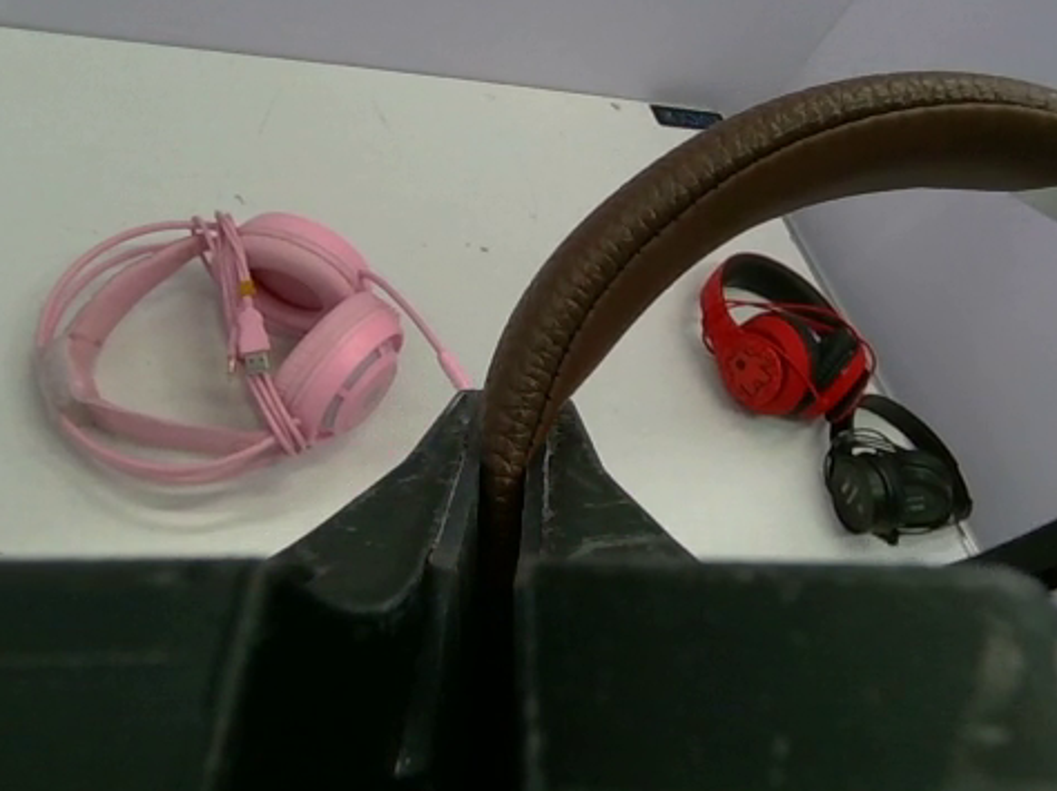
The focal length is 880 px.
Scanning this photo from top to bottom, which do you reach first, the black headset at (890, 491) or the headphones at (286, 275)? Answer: the headphones
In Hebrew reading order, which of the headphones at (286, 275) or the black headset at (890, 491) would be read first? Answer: the black headset
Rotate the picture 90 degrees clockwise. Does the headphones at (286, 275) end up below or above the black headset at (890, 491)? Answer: above
